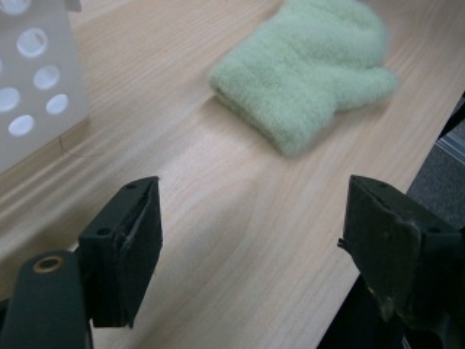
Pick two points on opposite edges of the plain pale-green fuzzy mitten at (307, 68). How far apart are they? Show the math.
Actual size: about 6.1 cm
Opposite edges: (266, 22), (343, 108)
Size in pixels = sqrt((343 - 266)^2 + (108 - 22)^2) = 115 px
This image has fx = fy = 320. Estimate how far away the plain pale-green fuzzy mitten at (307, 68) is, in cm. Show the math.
Depth = focal length * actual size / size in pixels = 320 * 6.1 / 115 = 17.0 cm
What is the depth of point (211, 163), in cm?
15.0
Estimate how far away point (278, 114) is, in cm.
15.0
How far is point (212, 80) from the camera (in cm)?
15.0
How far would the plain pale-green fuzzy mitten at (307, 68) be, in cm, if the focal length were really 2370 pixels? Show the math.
Depth = focal length * actual size / size in pixels = 2370 * 6.1 / 115 = 125.7 cm
